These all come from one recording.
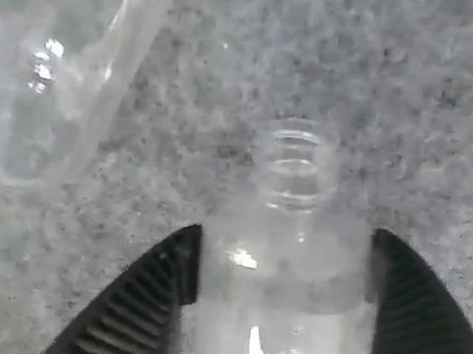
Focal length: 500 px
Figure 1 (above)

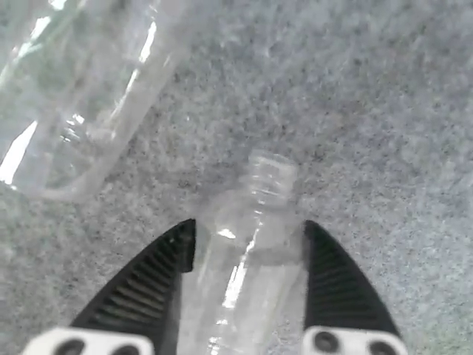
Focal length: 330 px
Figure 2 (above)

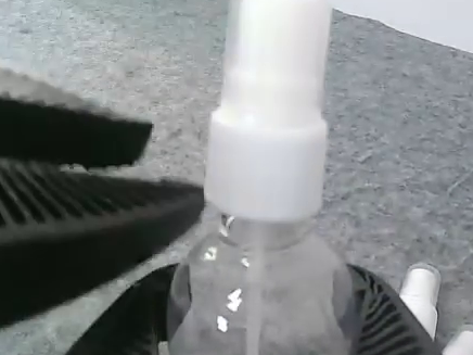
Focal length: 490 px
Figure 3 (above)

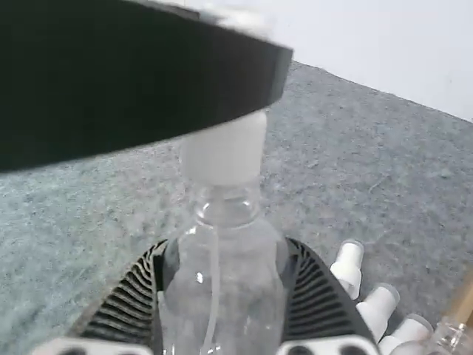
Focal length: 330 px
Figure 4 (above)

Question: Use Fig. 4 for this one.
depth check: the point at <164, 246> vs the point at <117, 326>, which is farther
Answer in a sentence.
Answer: Checking the point at <164, 246> against the point at <117, 326>, the farther from the camera turns out to be the point at <164, 246>.

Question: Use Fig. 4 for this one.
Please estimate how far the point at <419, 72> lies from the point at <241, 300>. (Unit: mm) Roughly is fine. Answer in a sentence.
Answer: The estimated distance from the point at <241, 300> to the point at <419, 72> is 472 millimeters.

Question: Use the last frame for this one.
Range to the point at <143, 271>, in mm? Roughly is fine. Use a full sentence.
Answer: The camera's distance to the point at <143, 271> comes out to 103 millimeters.

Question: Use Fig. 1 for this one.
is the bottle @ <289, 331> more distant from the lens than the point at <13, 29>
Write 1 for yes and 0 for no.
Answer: 1

